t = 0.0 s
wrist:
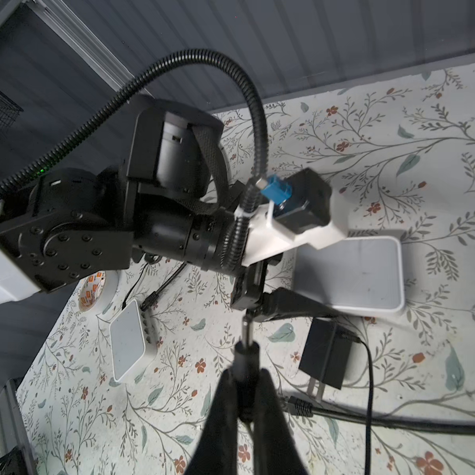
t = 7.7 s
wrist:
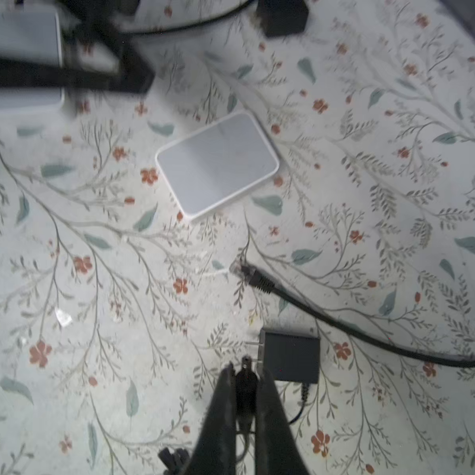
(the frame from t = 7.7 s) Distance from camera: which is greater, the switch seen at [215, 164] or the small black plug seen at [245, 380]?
the switch

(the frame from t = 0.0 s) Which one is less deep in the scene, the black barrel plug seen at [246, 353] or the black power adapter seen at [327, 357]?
the black barrel plug

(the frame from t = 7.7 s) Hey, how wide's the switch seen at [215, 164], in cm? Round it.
7 centimeters

